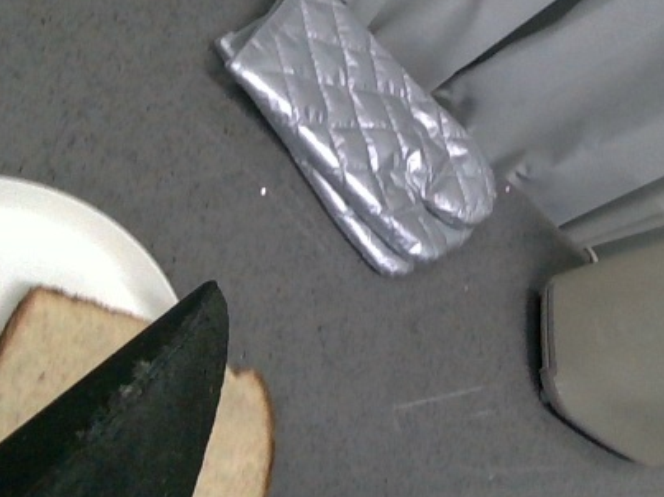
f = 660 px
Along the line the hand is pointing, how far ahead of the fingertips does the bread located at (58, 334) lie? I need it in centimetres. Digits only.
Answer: 13.9
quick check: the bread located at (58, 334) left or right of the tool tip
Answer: left
